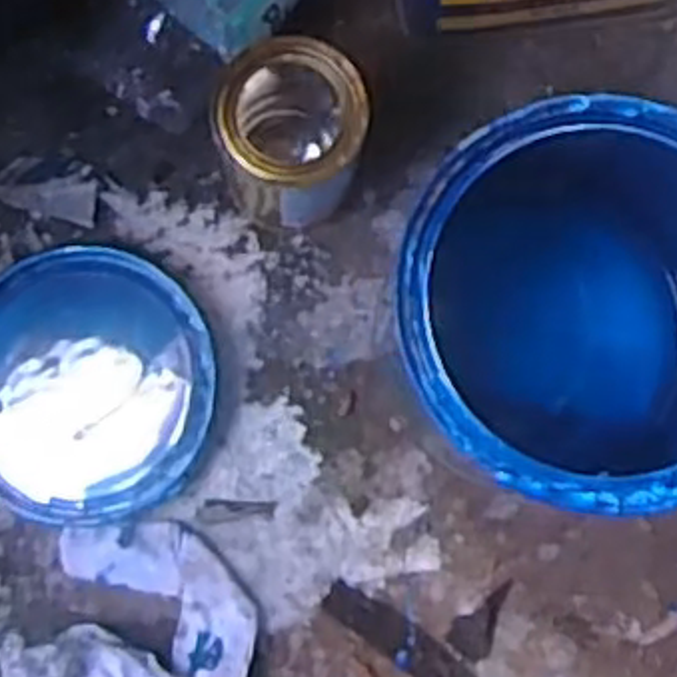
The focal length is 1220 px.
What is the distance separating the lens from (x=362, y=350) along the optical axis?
68.1 centimetres

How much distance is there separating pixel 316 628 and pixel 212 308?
0.591 feet

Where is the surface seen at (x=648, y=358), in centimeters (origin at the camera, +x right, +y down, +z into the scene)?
(16.1, 0.9, 64.6)

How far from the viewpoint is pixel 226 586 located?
0.659 meters

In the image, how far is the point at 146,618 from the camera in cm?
66.1

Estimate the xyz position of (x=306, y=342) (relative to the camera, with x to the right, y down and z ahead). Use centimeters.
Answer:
(-1.8, 0.2, 68.4)

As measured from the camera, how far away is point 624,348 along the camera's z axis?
65.1 centimetres

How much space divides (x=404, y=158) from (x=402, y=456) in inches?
6.64

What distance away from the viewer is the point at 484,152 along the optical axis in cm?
49.1

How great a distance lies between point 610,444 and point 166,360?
0.780 feet

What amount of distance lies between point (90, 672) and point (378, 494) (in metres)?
0.174

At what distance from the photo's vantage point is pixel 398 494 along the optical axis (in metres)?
0.674

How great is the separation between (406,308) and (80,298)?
0.252m

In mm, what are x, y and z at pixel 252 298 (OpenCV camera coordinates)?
(-49, -23, 687)

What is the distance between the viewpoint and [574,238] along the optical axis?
2.233 ft

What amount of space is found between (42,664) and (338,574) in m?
0.159

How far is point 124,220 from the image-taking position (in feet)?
2.256

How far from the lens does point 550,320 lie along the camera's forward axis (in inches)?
26.21
